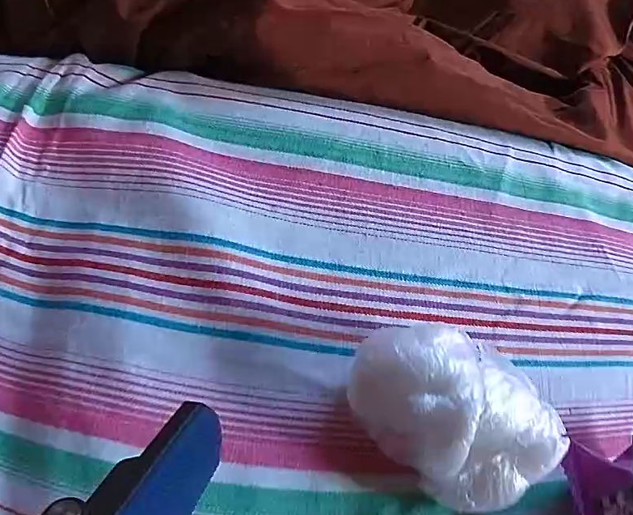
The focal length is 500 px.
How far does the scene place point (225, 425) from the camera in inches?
5.80

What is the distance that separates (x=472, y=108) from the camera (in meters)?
0.225

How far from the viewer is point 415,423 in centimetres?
13.0

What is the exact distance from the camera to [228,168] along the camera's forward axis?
0.188 meters

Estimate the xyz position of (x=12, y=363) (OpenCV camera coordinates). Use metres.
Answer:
(-0.108, 0.035, 0.146)

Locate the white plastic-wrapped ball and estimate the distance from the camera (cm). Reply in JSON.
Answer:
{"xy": [454, 419], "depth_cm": 12.7}

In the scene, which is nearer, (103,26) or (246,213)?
(246,213)

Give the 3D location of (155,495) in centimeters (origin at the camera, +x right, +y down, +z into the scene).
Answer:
(-3.3, 4.4, 8.4)

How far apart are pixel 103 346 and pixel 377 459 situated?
0.316ft

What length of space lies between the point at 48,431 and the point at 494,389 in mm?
141

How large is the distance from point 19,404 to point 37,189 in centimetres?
8.1

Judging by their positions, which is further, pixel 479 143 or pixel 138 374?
pixel 479 143

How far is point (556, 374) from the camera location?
17.4 cm

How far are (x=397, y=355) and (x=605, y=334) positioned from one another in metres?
0.109

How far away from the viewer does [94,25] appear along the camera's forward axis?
20.5 centimetres

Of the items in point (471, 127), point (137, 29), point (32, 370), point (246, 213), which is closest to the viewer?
point (32, 370)

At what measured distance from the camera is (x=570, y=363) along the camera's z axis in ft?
0.580

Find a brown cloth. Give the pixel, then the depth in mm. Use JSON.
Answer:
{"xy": [349, 34], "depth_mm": 210}

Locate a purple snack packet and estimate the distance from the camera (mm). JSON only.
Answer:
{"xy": [616, 512], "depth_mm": 126}

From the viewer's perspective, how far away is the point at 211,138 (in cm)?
19.3
